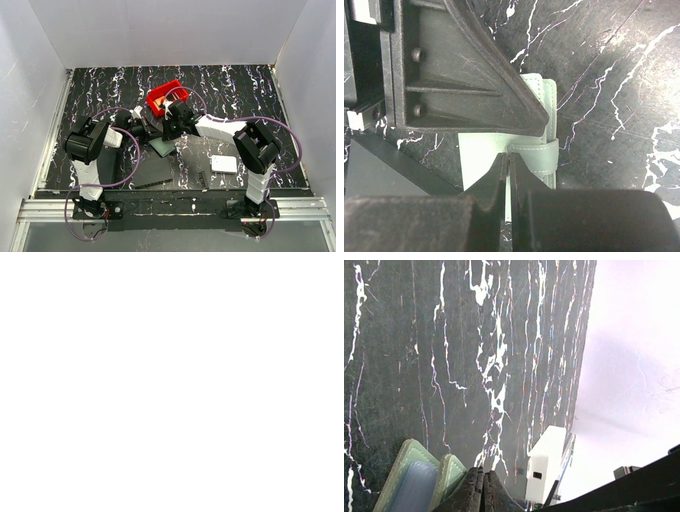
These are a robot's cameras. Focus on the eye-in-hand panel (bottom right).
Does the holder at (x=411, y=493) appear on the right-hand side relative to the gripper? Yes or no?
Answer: no
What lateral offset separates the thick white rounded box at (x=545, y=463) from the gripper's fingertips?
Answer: right: 71 millimeters
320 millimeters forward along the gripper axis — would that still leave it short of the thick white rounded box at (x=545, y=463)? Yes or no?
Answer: no
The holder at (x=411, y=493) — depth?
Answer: 134 millimeters
